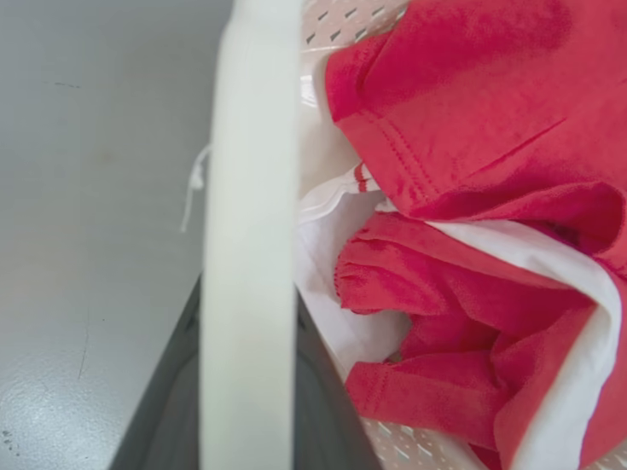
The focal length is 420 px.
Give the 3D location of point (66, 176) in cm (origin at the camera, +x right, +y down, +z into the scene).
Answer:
(-11.5, -2.8, 18.0)

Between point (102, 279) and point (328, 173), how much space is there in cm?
12.1

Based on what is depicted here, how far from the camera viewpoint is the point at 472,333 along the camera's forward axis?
18.9 centimetres

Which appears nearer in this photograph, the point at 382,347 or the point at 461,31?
the point at 461,31

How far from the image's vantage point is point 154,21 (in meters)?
0.19

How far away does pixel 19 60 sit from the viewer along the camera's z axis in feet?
0.54

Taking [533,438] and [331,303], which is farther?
[331,303]

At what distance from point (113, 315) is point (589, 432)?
20.9 centimetres

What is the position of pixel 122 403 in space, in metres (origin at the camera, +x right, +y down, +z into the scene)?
(-0.101, 0.090, 0.206)

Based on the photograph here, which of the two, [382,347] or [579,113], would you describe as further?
[382,347]

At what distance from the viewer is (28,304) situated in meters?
0.18

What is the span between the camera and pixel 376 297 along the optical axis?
17.9 cm

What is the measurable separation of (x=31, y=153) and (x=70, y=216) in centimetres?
3.3

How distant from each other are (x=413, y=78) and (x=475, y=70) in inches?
0.79

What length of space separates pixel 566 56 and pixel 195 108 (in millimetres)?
146

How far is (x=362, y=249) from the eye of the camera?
17.6cm

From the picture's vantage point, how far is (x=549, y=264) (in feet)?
0.48

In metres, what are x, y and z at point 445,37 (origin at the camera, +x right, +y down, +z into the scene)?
(0.044, -0.068, 0.154)

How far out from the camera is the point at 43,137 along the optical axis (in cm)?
17.3

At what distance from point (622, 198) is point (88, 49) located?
0.21m

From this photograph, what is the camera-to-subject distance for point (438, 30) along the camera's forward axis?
0.15 metres
